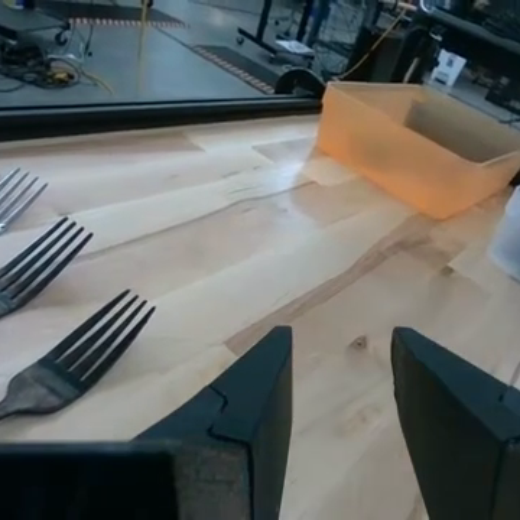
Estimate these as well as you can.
how far away is the dark fork @ (52, 383) from the camera in this shot
(in mm)
191 mm

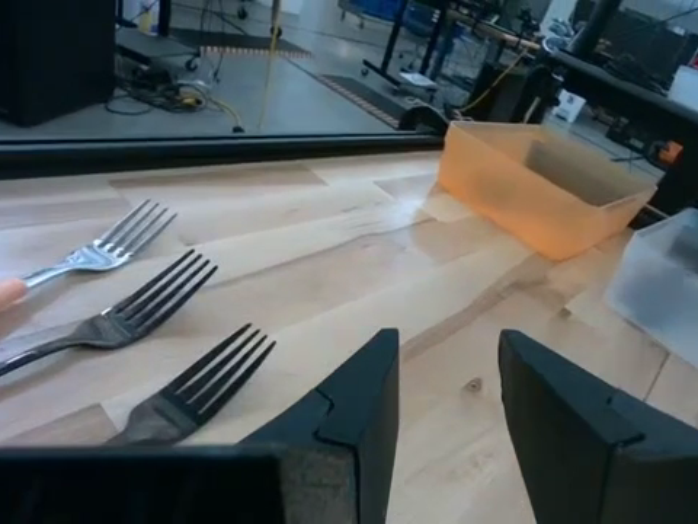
how far away is the orange-handled fork @ (134, 232) from the camera in this shot
(in mm)
286 mm

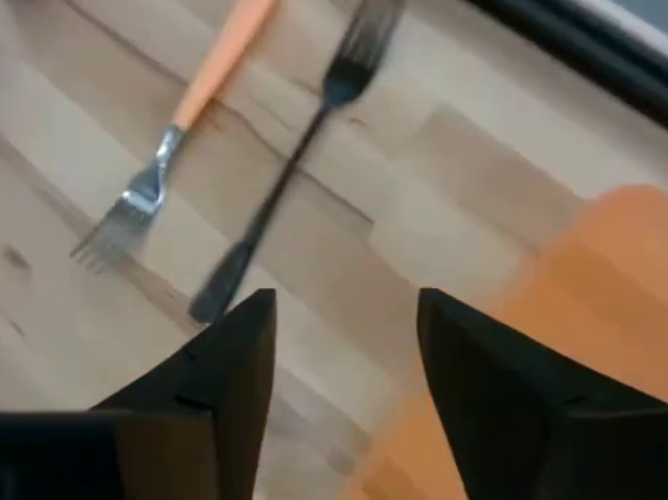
how far away is the orange handle @ (253, 6) from the camera in this shot
(in mm)
275 mm

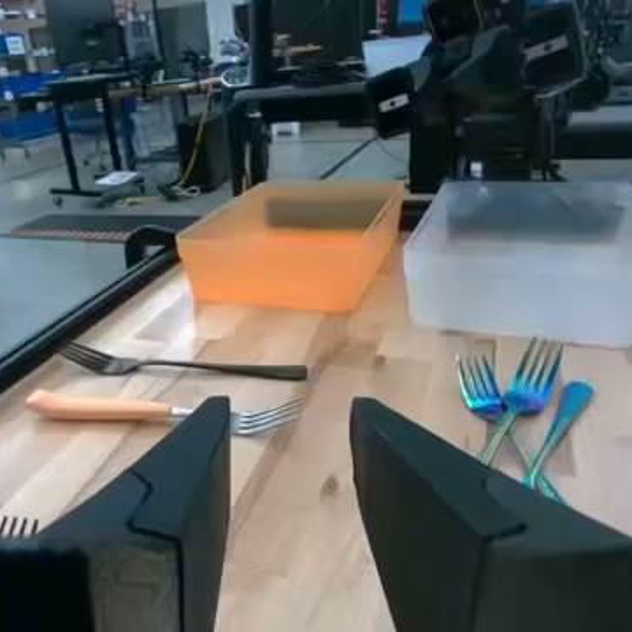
how far away is the orange tray @ (288, 248) from the camera in this shot
(in mm)
509 mm

